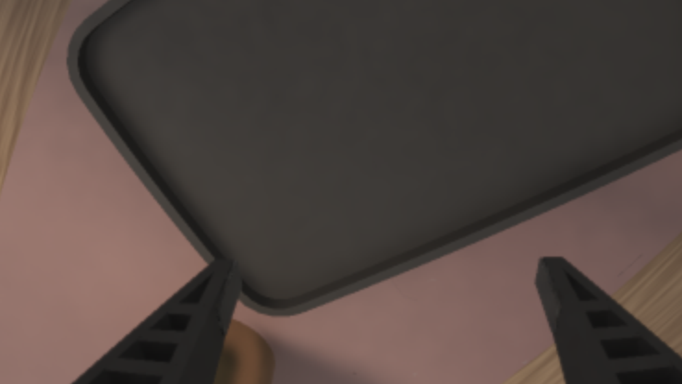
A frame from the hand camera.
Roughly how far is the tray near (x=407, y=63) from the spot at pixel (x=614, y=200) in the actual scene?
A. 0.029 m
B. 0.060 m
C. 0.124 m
C.

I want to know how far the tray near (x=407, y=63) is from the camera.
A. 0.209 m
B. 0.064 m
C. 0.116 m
A.

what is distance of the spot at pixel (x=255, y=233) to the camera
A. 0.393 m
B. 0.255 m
B.

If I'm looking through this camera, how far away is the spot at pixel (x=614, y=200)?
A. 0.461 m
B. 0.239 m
B.

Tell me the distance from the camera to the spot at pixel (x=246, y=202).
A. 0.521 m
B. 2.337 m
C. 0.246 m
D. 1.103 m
C.

